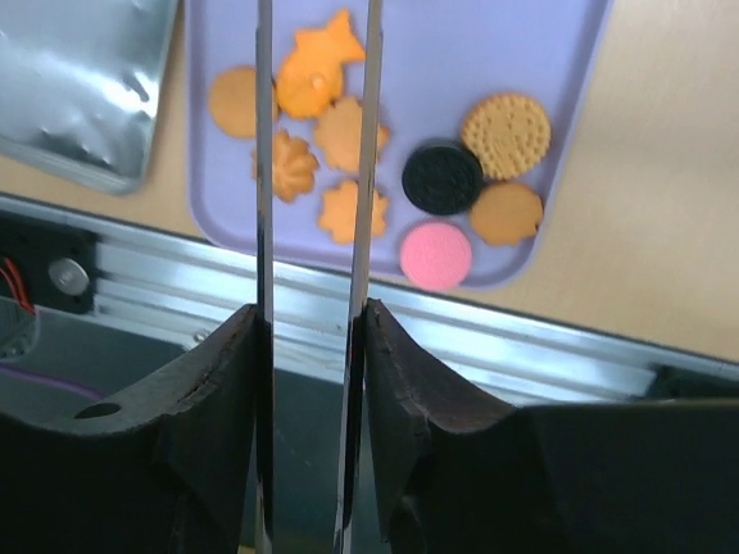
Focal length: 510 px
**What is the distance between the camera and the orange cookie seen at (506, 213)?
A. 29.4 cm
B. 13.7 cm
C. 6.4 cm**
A

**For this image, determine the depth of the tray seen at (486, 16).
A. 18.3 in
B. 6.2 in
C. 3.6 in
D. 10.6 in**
D

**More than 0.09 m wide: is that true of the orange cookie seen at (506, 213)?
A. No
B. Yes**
A

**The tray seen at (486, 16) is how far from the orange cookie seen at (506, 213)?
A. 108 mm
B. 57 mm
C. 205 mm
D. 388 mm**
A

